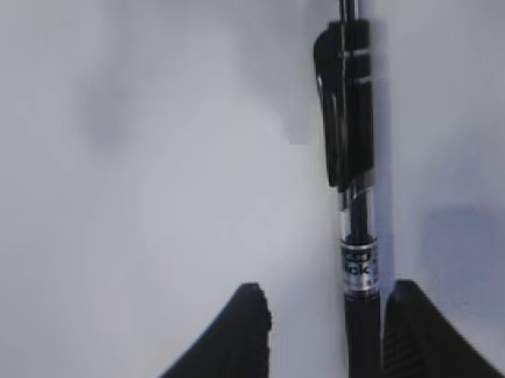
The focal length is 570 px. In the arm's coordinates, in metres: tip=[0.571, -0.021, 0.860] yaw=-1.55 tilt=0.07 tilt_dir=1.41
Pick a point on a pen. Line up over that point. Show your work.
Pen: at (352, 189)
Spot straight below the gripper: (332, 192)
Gap right in the image: about 0.006 m
Gap up in the image: about 0.002 m
Image right, in the arm's axes = (cos(yaw), sin(yaw)) = (cos(-1.55), sin(-1.55)) = (0.021, -1.000)
Image up, in the arm's axes = (-sin(yaw), cos(yaw)) = (1.000, 0.021)
Move = gap right * image right + gap up * image up = 0.006 * (0.021, -1.000) + 0.002 * (1.000, 0.021) = (0.002, -0.006) m
Goal = tip + move = (0.571, -0.021) + (0.002, -0.006) = (0.573, -0.027) m
Distance to move = sqrt(0.002^2 + (-0.006)^2) = 0.006 m
Lined up before the move (within 0.02 m)? 0.006 < 0.02, so yes
